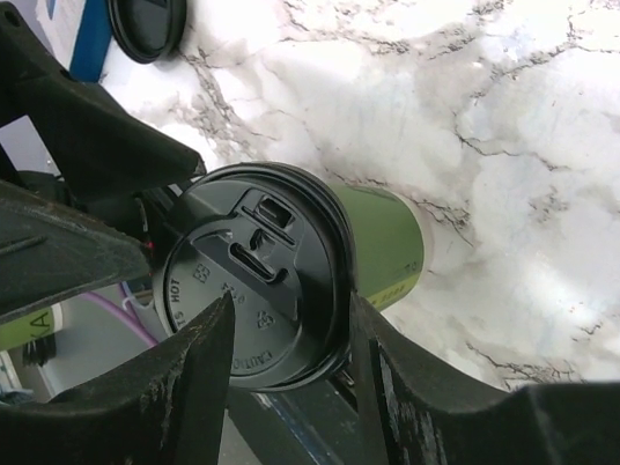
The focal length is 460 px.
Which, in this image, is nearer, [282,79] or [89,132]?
[89,132]

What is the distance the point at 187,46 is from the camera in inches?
14.94

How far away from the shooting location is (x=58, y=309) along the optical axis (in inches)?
28.00

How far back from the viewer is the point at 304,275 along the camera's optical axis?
0.509 ft

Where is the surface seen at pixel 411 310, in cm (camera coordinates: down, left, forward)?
(4.5, -5.8, 25.8)

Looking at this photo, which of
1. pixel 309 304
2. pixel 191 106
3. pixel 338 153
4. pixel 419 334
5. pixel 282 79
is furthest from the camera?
pixel 191 106

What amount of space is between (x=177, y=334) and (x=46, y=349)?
0.794 m

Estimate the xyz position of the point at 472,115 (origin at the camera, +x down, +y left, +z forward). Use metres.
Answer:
(-0.057, -0.078, 0.220)

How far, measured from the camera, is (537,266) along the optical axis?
0.681 ft

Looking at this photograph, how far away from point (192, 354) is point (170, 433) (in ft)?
0.062

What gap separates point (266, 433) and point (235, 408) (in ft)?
0.140

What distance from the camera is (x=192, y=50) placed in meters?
0.376

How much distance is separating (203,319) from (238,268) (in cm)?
4.5

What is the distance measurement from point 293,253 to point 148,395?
8.8 centimetres

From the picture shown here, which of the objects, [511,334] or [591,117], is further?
[511,334]

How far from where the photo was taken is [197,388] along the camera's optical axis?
9.8 cm

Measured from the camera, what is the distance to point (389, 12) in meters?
0.245

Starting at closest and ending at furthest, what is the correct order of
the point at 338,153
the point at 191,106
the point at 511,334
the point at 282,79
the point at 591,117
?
the point at 591,117 < the point at 511,334 < the point at 338,153 < the point at 282,79 < the point at 191,106

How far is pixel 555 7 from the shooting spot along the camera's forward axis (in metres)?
0.190

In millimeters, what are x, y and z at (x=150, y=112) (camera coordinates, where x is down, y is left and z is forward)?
(-115, 152, 437)

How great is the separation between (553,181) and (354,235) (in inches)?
3.73

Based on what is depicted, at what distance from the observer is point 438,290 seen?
245mm

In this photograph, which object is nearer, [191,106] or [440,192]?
[440,192]
